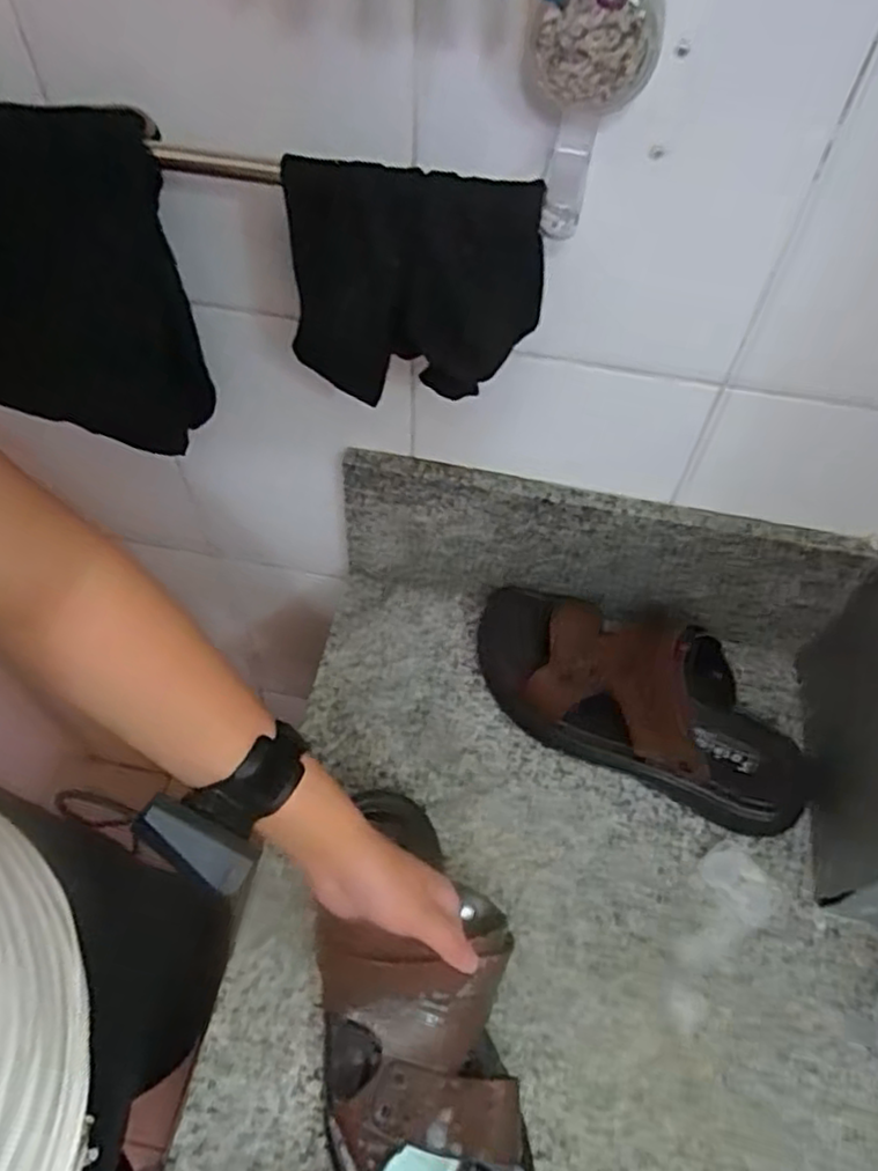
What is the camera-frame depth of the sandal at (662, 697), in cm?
61.5
